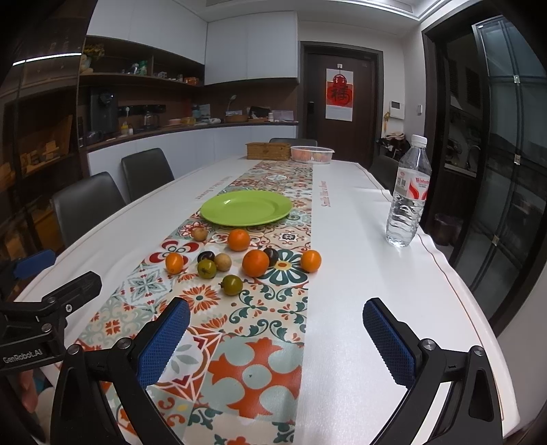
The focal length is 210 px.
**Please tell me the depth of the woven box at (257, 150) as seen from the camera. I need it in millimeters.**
1181 mm

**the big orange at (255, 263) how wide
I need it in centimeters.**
3.8 cm

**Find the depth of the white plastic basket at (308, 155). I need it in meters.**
1.125 m

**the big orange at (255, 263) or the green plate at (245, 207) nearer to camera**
the big orange

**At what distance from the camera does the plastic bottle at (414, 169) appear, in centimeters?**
30.4 cm

